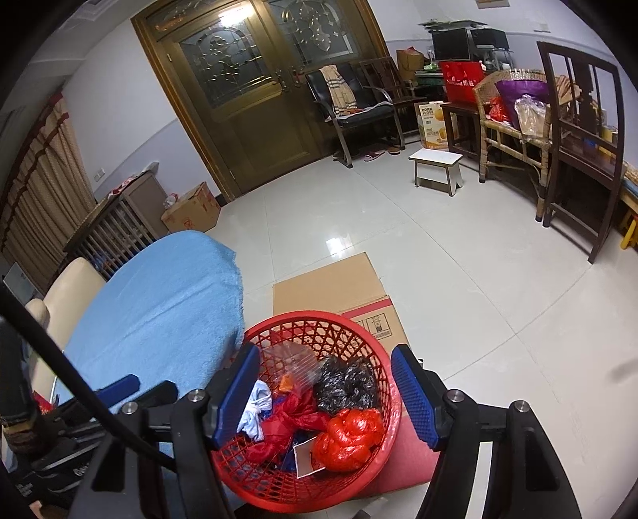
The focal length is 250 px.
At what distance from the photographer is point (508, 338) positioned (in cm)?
65.8

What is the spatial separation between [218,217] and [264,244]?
103.4cm

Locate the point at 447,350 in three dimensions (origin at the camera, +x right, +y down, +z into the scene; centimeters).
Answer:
(42.4, 23.3, 73.7)

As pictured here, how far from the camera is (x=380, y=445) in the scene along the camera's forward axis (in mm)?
183

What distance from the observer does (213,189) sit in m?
2.30

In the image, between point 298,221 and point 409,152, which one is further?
point 409,152

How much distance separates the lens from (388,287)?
1.01 meters

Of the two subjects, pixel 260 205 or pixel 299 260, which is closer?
pixel 299 260

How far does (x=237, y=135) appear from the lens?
2.04 m

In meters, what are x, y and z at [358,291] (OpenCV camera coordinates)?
(0.069, 0.019, 0.469)

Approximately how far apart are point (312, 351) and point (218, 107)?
250.8cm

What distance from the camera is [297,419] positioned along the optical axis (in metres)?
0.26

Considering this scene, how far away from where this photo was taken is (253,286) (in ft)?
4.37

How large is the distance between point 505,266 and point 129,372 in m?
1.24

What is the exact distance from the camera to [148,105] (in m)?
1.48

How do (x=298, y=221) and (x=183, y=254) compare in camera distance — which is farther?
(x=298, y=221)

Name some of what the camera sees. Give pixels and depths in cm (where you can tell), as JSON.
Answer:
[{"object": "black bag", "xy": [345, 385], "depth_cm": 26.6}, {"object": "clear plastic clamshell", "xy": [297, 365]}]

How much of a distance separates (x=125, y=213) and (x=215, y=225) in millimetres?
909
